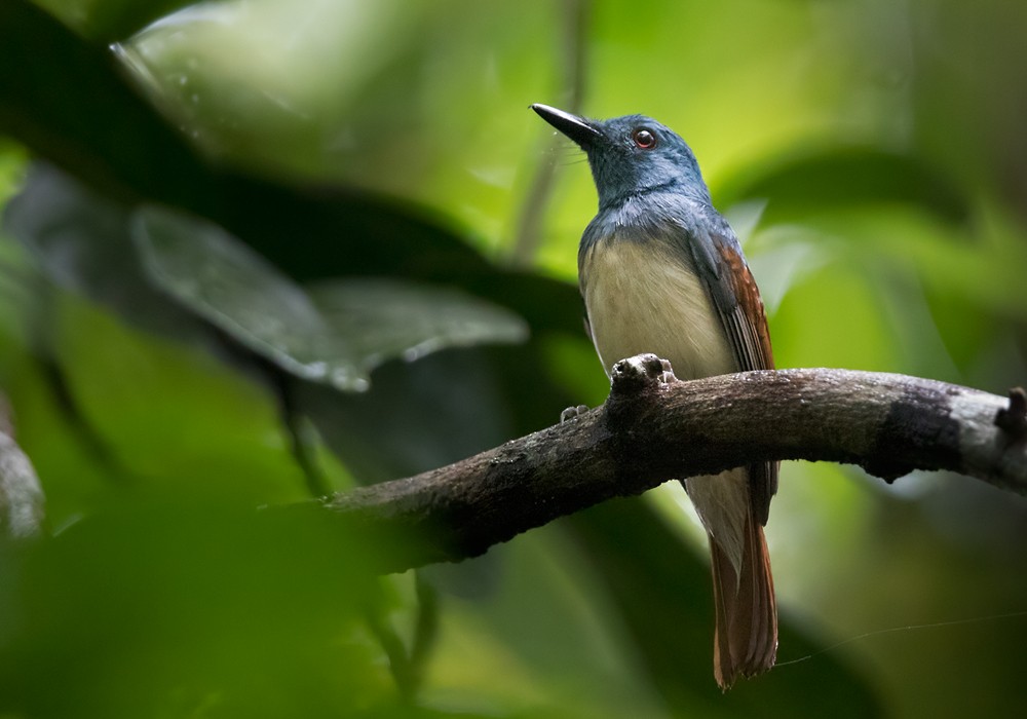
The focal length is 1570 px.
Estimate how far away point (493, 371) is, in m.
0.518
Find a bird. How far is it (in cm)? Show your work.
Pixel: (687, 326)
Opposite edges: (625, 116), (769, 667)
Span in the image = sqrt((769 - 625)^2 + (667 - 116)^2) = 570 px
True span: about 16.5 cm
Distance from the camera = focal length * true span / span in the image = 1570 * 16.5 / 570 = 45.4 cm
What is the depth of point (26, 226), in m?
0.494
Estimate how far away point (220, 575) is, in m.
0.250
